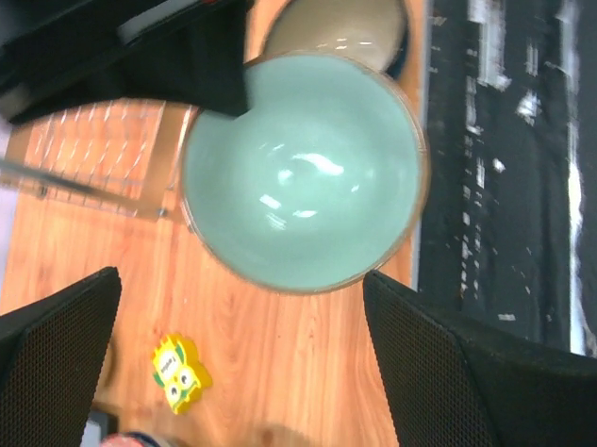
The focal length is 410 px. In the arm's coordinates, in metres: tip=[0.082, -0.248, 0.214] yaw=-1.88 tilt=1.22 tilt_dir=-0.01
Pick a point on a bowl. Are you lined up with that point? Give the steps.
Bowl: at (306, 180)
Spot straight below the gripper: (326, 288)
Error right in the picture ≈ -0.016 m
Error up in the picture ≈ 0.062 m
Picture right, in the arm's axes = (cos(yaw), sin(yaw)) = (cos(-1.88), sin(-1.88)) = (-0.304, -0.953)
Picture up, in the arm's axes = (-sin(yaw), cos(yaw)) = (0.953, -0.304)
Move = error right * picture right + error up * picture up = -0.016 * (-0.304, -0.953) + 0.062 * (0.953, -0.304) = (0.064, -0.004) m
Target = tip + move = (0.082, -0.248) + (0.064, -0.004) = (0.146, -0.252) m
Distance to move = sqrt(0.064^2 + (-0.004)^2) = 0.064 m
Lined up (within 0.02 m)? 0.064 >= 0.02, so no
